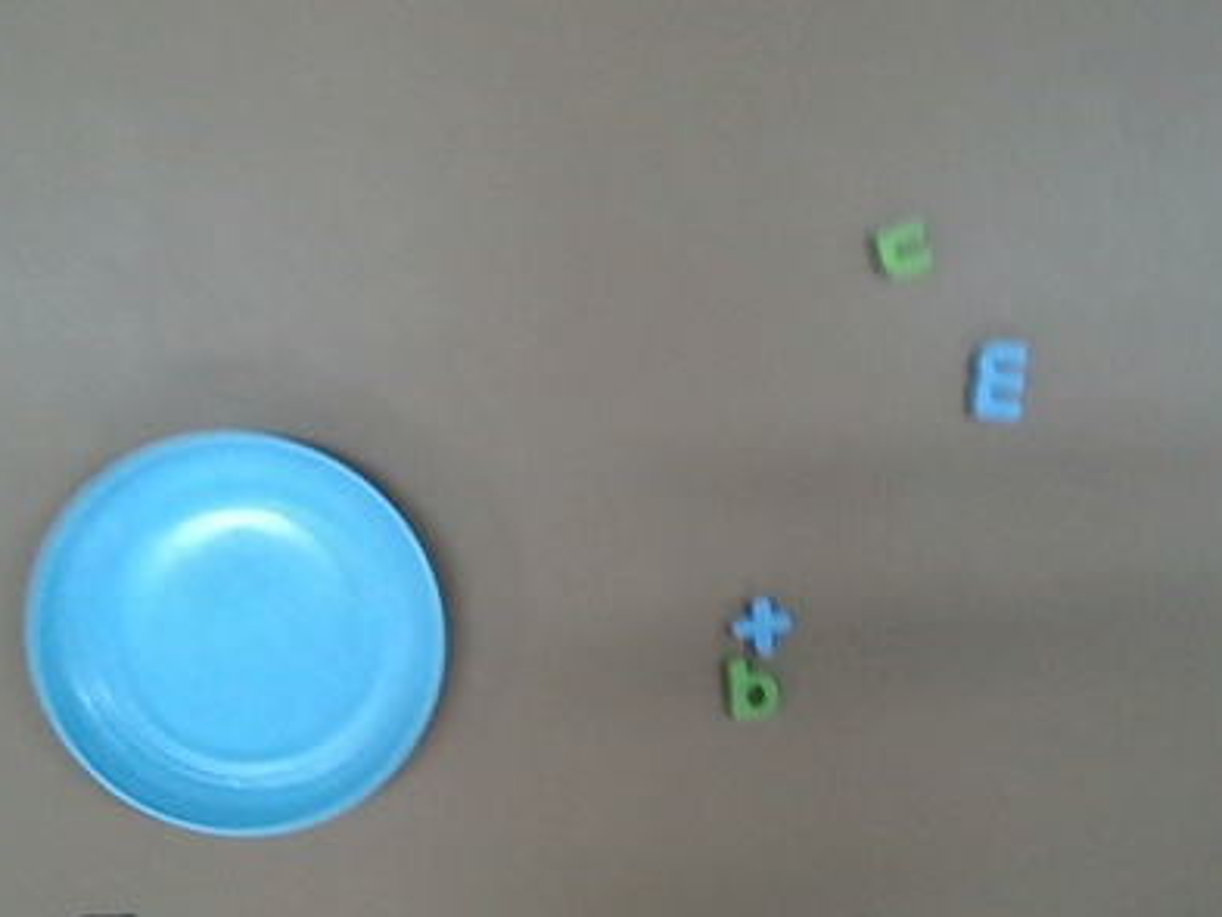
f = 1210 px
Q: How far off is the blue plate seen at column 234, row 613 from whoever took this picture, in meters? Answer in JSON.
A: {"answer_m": 0.602}
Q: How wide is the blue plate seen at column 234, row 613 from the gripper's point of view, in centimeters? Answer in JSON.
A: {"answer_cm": 20.0}
